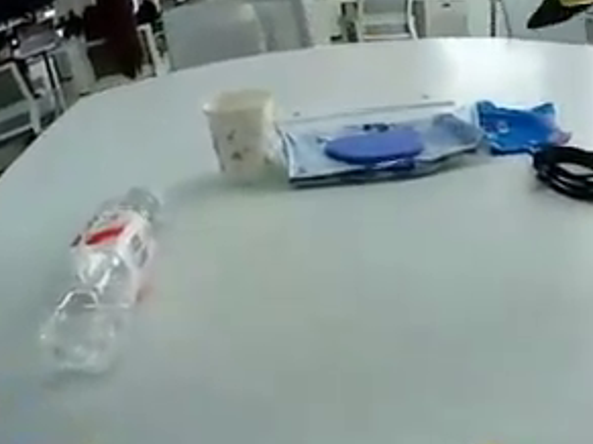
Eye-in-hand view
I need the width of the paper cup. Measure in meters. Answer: 0.064m
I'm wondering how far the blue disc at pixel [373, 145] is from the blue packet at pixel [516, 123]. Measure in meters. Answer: 0.194m
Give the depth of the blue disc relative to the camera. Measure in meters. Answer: 0.440m
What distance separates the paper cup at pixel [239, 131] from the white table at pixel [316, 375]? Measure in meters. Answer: 0.246m
